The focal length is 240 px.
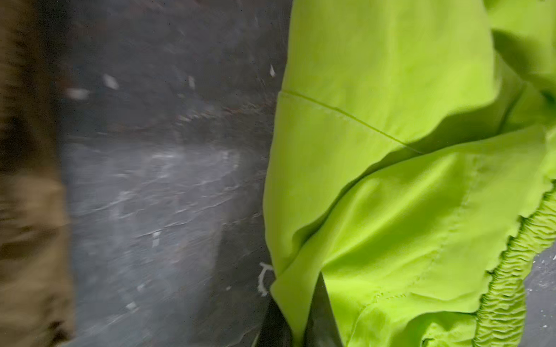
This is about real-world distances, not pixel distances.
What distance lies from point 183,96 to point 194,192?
48 mm

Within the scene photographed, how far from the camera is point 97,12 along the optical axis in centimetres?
10.1

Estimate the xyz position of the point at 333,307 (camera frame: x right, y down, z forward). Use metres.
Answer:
(0.032, 0.070, 0.139)

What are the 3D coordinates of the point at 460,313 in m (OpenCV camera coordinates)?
(0.127, 0.091, 0.163)

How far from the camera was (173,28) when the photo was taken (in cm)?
10.7

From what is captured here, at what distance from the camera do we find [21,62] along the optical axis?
0.09 m

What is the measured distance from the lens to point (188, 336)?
0.546 feet

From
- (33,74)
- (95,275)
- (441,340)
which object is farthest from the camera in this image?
(441,340)

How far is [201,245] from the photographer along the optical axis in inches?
5.76

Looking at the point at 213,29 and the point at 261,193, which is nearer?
the point at 213,29

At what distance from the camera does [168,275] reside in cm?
14.9

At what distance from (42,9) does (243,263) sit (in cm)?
14.4

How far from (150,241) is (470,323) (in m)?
0.22

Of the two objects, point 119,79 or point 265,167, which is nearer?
point 119,79

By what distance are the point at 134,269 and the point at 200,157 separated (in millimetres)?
70

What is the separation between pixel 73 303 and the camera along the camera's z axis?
14.4 cm

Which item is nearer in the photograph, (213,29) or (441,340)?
(213,29)

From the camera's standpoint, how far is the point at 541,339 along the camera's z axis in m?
0.28

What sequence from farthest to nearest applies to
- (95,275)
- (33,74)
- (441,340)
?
1. (441,340)
2. (95,275)
3. (33,74)

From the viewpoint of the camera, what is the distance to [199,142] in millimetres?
126

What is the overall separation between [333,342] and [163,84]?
0.382 ft

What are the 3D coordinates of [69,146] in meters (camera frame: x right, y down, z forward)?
(-0.094, -0.012, 0.117)

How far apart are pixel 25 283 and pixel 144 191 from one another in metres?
0.05
